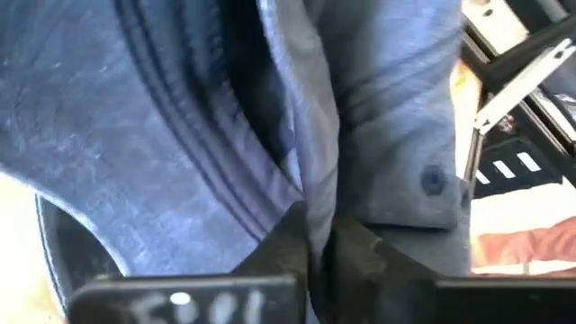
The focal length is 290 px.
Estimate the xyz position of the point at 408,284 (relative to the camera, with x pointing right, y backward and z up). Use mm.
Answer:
(18, -44, -18)

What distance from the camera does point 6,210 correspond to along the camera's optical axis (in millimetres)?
153

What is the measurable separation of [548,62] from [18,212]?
535mm

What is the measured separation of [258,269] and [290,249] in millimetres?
11

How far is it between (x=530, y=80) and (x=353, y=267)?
0.45 m

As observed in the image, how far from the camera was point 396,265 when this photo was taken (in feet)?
0.20

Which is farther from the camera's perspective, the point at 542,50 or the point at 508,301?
the point at 542,50

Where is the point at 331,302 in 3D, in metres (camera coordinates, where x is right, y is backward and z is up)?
(0.012, -0.086, -0.041)

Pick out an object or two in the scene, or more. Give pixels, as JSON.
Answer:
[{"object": "hat", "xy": [180, 107]}]

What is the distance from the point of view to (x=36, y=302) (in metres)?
0.15

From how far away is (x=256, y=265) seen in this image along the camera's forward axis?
0.06 metres

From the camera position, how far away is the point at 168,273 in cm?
13.9

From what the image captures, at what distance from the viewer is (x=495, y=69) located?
0.41 meters

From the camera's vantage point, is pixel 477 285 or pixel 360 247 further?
pixel 360 247

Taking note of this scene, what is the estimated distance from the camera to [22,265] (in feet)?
0.49

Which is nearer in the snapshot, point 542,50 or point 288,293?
point 288,293

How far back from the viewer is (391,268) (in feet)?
0.20

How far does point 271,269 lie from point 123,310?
0.03m
